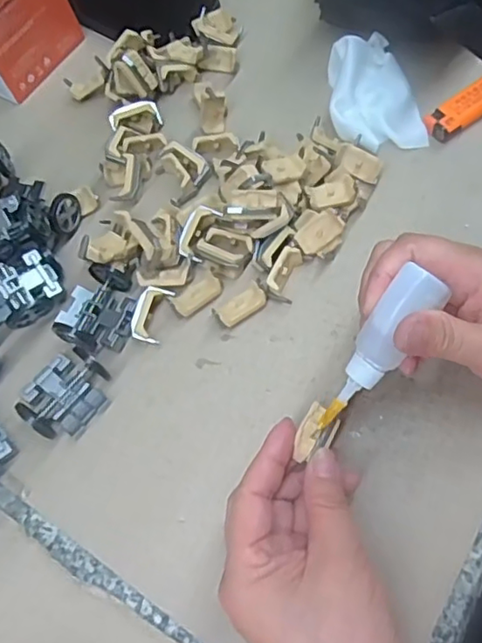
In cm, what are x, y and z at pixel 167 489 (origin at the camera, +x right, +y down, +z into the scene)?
(-3.8, 8.9, 33.5)

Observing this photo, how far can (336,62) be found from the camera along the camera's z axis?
42.6cm

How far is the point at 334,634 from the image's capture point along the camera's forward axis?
239mm

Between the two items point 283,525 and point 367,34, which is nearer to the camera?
point 283,525

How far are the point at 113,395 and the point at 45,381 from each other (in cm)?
3.9

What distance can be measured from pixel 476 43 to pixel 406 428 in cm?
24.4

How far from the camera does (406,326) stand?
10.17 inches

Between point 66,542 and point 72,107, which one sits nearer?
point 66,542

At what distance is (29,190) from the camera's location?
39.3 cm

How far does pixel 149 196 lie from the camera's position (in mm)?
419

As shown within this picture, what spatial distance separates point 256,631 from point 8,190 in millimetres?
300

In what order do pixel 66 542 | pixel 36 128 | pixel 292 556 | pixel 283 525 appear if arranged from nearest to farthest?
pixel 292 556 < pixel 283 525 < pixel 66 542 < pixel 36 128

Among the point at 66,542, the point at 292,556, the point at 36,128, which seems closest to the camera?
the point at 292,556

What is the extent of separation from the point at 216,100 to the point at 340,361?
0.677ft

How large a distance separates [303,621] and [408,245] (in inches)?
6.52

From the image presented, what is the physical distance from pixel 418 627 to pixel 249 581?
9.7 cm

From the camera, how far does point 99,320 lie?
1.215 feet

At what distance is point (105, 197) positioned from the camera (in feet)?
1.389

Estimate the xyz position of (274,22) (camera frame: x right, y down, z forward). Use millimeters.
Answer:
(30, -257, 485)

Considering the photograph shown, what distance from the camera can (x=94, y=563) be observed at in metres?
0.326

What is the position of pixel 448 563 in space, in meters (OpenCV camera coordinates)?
(0.106, 0.120, 0.299)

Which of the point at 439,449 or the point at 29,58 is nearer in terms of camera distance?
the point at 439,449

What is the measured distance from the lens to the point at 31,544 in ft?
1.093
